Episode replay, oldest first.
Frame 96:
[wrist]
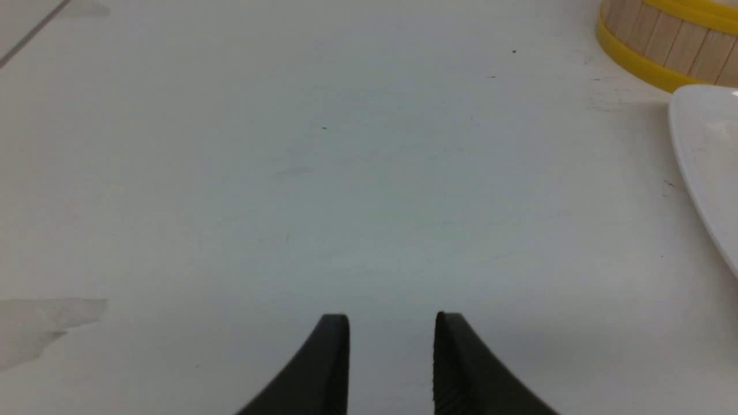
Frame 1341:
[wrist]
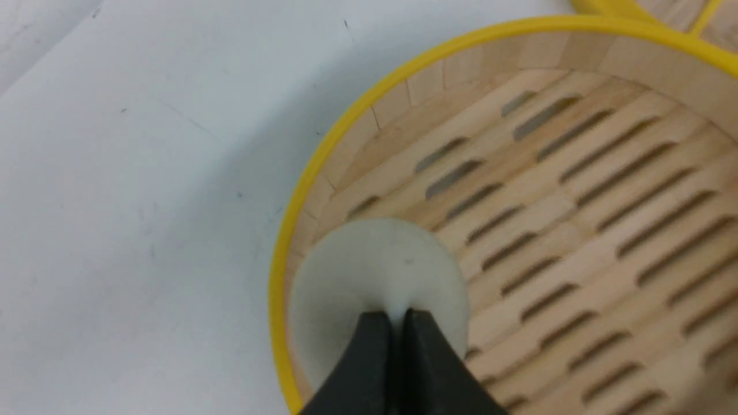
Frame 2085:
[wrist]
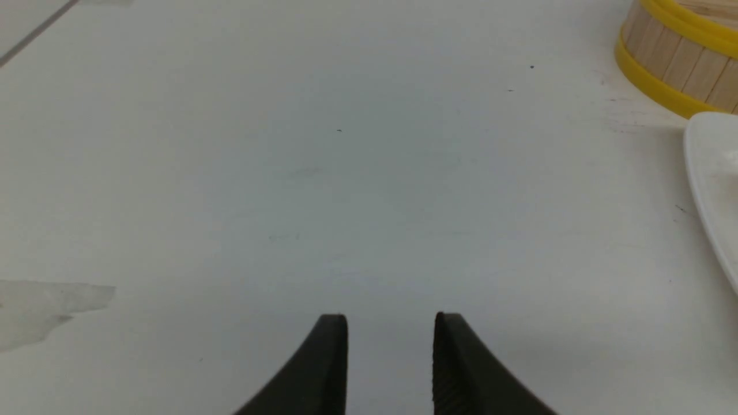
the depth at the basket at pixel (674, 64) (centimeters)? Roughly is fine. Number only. 41
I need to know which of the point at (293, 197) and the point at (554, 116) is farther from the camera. point at (554, 116)
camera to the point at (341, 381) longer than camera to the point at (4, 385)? no
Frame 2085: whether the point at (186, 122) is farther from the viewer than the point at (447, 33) no
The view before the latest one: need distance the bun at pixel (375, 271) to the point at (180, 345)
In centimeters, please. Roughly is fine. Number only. 20
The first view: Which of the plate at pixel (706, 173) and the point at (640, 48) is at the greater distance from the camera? point at (640, 48)
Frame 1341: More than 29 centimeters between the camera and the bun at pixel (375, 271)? no
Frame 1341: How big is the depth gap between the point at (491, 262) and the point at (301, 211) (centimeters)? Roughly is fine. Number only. 4
